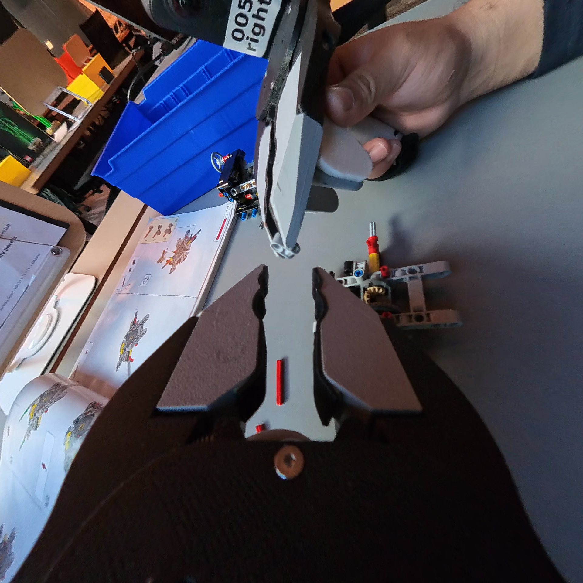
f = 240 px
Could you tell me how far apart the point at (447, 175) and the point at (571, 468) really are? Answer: Around 18.9 centimeters, point to point.
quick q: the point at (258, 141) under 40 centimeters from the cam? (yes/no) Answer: Yes
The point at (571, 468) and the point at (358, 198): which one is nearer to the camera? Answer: The point at (571, 468) is closer.
